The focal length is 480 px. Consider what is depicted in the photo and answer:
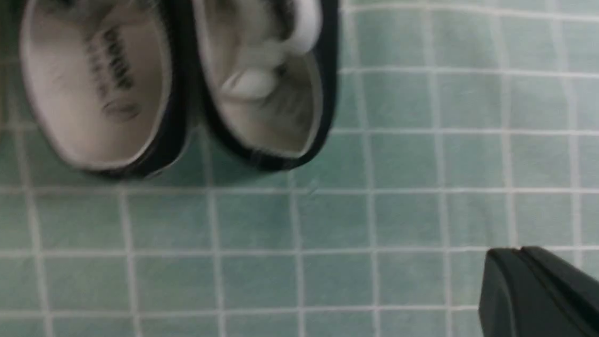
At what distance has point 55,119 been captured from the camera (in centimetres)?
24.8

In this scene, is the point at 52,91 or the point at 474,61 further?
the point at 474,61

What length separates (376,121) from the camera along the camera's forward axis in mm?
304

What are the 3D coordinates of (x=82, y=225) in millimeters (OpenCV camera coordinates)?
(-124, 33, 282)

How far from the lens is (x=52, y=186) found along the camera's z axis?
278 mm

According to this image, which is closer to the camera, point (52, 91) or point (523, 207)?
point (52, 91)

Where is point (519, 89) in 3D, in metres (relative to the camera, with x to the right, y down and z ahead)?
(0.148, -0.053, 0.320)

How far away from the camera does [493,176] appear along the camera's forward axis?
31.6 cm

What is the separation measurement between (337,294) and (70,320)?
15.7 centimetres

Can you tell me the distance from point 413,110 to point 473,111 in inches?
1.64

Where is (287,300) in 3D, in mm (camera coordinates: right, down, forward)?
(-7, 82, 300)

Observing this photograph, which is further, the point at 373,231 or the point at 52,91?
the point at 373,231

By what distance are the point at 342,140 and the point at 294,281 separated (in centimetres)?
9.3

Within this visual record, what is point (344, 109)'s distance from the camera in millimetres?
300

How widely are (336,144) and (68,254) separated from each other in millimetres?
169

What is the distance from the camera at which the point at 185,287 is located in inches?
11.49

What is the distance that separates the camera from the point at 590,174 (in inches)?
12.81

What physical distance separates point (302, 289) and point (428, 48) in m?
0.174

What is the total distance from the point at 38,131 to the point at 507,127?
0.287m

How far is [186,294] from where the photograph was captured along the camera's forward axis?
29.2 cm

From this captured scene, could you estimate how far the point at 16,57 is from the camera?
272mm
